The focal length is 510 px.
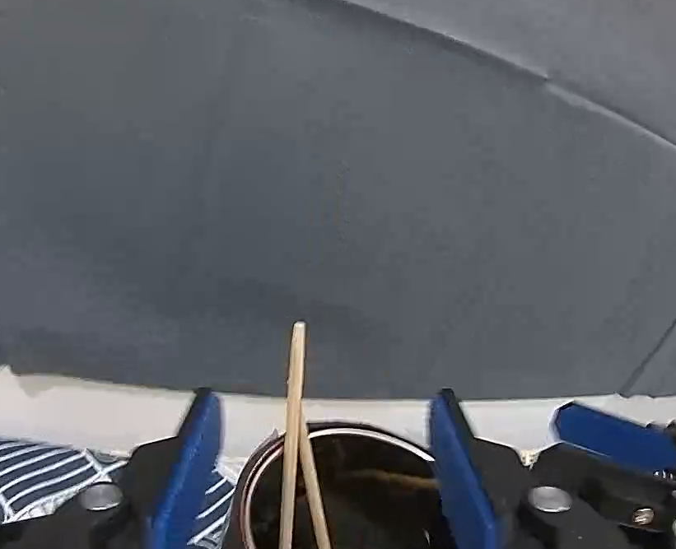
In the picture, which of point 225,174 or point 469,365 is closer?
point 225,174

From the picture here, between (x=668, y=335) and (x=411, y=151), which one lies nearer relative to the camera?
(x=411, y=151)

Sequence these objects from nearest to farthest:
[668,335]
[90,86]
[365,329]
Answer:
[90,86] < [365,329] < [668,335]

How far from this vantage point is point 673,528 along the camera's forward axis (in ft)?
0.222

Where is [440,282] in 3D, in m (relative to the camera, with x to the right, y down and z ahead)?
(0.079, 0.006, 0.389)

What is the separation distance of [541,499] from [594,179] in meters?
0.354

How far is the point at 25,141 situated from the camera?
0.251 m

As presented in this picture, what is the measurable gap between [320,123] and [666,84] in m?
0.294

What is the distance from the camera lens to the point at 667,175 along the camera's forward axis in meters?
0.388

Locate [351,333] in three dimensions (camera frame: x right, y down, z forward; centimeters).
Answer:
(1.1, 4.7, 39.8)

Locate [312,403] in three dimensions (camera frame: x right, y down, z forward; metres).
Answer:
(-0.022, 0.113, 0.434)

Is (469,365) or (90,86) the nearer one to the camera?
(90,86)

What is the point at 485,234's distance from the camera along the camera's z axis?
1.222ft

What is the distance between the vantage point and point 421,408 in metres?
0.475

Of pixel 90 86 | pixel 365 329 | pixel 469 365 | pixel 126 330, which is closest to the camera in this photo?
pixel 90 86

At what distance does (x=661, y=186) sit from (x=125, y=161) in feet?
1.444

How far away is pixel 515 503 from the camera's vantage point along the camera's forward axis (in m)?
0.086

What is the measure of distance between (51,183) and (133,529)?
0.854ft

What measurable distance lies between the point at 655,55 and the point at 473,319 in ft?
0.899

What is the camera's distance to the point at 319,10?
255 millimetres

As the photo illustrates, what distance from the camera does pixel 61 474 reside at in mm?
288

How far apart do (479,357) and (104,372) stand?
327 mm

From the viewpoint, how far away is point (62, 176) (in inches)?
10.65
